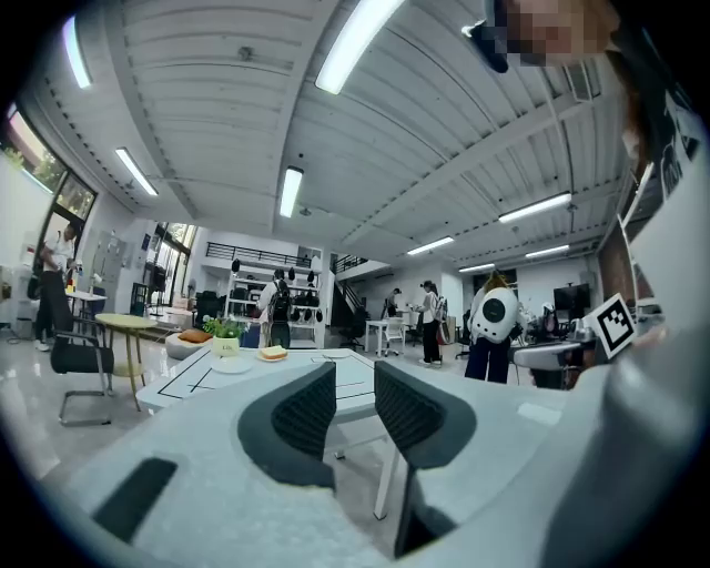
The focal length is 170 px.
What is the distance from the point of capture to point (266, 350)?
0.696 metres

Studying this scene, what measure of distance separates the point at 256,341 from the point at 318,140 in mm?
2887

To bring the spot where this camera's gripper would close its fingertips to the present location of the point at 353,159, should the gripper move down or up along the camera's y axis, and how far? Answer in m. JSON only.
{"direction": "up", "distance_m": 1.645}

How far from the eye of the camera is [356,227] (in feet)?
12.738

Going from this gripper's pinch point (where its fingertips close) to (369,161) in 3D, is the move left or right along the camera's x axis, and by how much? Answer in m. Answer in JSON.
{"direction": "right", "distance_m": 0.185}

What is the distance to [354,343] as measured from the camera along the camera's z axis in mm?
4237

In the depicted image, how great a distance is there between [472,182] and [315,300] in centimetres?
377.5

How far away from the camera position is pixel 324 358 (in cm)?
77.6

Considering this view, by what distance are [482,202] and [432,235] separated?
1.570m

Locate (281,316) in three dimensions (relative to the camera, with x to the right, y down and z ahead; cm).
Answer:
(-103.5, 51.5, 219.6)

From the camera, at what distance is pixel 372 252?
5215 mm

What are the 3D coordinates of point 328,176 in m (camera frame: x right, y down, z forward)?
(-0.398, -1.549, 2.271)

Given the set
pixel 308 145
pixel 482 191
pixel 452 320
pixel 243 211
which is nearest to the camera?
pixel 308 145

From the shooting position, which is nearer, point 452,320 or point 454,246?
point 454,246

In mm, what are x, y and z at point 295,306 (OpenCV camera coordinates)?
(-1272, 573, 3424)

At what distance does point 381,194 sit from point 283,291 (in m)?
2.187

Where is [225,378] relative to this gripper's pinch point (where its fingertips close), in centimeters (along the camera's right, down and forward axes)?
(-41.4, 25.8, 29.2)

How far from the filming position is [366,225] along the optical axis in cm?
356.4

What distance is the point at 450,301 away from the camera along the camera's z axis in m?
5.477

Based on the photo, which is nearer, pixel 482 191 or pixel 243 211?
pixel 482 191

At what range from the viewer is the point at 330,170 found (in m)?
2.143

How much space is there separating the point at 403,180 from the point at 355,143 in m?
0.921

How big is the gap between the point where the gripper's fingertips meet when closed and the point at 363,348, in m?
4.430

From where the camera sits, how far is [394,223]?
139.51 inches

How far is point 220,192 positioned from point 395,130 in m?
3.088

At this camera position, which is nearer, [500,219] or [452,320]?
[500,219]

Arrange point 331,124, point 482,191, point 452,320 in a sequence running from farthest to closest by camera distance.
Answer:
point 452,320, point 482,191, point 331,124
